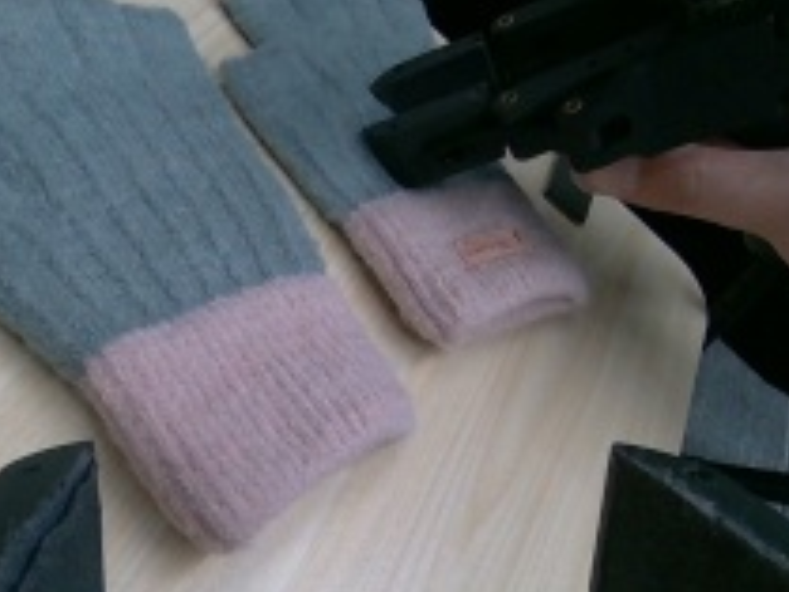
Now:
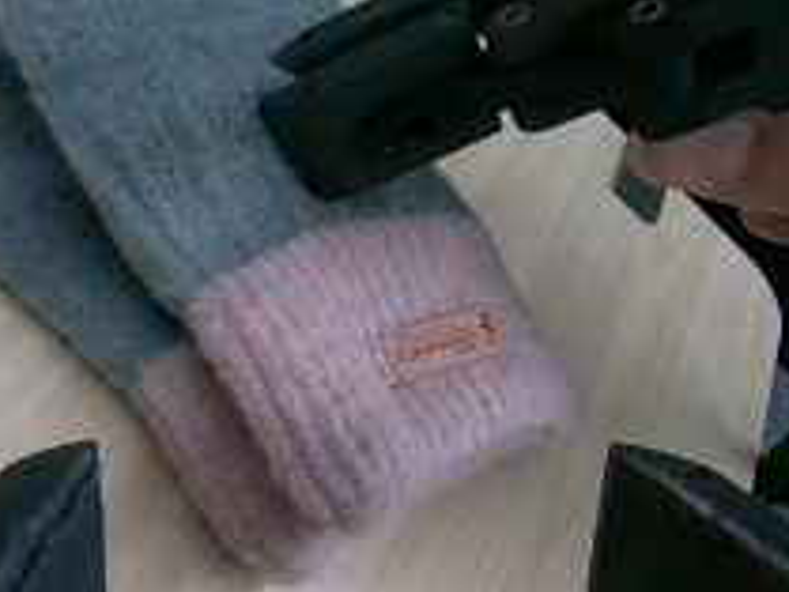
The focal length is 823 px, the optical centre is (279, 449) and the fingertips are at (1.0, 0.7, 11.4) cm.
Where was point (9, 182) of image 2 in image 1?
out of view
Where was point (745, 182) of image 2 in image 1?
[637, 193]
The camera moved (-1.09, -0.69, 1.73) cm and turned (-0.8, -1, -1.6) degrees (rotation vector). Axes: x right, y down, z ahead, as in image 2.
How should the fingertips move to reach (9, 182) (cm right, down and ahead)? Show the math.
Same point in image 1: out of view, so can't triangulate
Depth ≈ 16.9 cm
Right of the camera = (x - centre x) * depth / focal length = (9 - 279) * 16.9 / 823 = -5.5 cm
Down from the camera = (y - centre y) * depth / focal length = (182 - 449) * 16.9 / 823 = -5.5 cm
From the fingertips = (right, down, depth) - fingertips = (-5.5, -5.5, 16.9) - (1.0, 0.7, 11.4) = (-6.5, -6.2, 5.5) cm
If I closed now, would that point be between the fingertips? no
